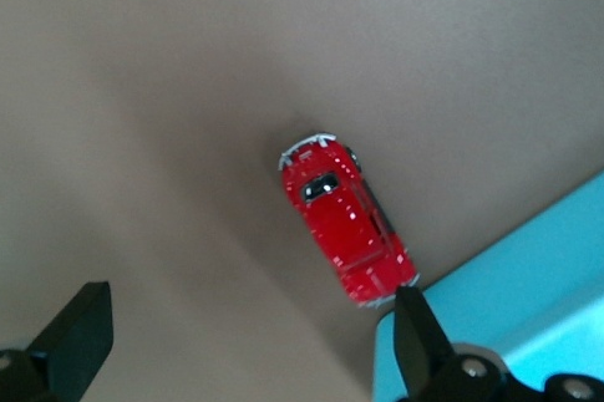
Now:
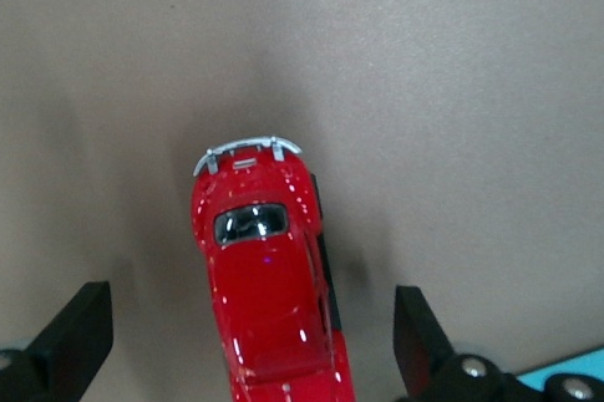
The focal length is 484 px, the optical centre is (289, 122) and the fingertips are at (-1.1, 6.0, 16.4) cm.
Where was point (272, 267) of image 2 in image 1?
[339, 208]
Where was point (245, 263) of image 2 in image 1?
[324, 209]
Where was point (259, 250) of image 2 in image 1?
[329, 200]
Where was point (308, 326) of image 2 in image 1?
[370, 236]
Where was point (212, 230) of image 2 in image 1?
[300, 197]
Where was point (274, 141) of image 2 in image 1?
[318, 136]
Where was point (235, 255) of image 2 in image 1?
[317, 207]
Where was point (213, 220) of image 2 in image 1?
[299, 191]
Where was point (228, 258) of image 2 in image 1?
[314, 209]
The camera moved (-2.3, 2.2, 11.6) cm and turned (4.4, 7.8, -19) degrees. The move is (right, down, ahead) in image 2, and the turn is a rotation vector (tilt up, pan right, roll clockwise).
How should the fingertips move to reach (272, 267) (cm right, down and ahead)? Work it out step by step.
Match in image 1: (339, 208)
Lens distortion: small
Without the rotation = (339, 208) rotated by (-4.4, -7.8, 19) degrees = (237, 247)
Parallax in x = 237 - 272 = -35 px
Pixels from centre = 237 - 289 = -52 px
Depth = (focal length * move right - pixels from centre * move ahead) / parallax = (484 * (-2.3) - (-52) * 11.6) / (-35) = (-1113.2 - (-603.2)) / (-35) = -510 / (-35) = 14.6 cm
Right of the camera = (x - centre x) * depth / focal length = (272 - 289) * 14.6 / 484 = -0.5 cm
Down from the camera = (y - centre y) * depth / focal length = (267 - 122) * 14.6 / 484 = 4.4 cm
From the fingertips = (right, down, depth) - fingertips = (-0.5, 4.4, 14.6) - (-1.1, 6.0, 16.4) = (0.6, -1.6, -1.8) cm
Between the fingers? no
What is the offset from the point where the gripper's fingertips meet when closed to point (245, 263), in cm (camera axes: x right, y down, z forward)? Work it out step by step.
Match in image 1: (324, 209)
Lens distortion: small, but the parallax is too slight for a reliable depth
Depth ≈ 15.2 cm
Right of the camera = (x - centre x) * depth / focal length = (245 - 289) * 15.2 / 484 = -1.4 cm
Down from the camera = (y - centre y) * depth / focal length = (263 - 122) * 15.2 / 484 = 4.4 cm
From the fingertips = (right, down, depth) - fingertips = (-1.4, 4.4, 15.2) - (-1.1, 6.0, 16.4) = (-0.3, -1.6, -1.2) cm
Between the fingers? maybe
